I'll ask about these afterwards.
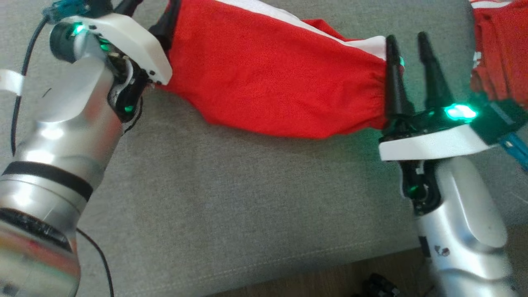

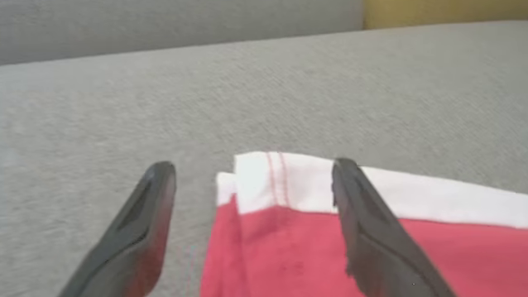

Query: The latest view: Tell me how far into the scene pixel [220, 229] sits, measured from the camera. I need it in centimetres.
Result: Roughly 15.1cm.
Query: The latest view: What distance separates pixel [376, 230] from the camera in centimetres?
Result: Roughly 8.3cm.
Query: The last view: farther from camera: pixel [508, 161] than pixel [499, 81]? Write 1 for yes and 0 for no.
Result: 0
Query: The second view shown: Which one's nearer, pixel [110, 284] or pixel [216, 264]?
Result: Pixel [110, 284].
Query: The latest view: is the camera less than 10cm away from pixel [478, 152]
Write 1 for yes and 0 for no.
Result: 0
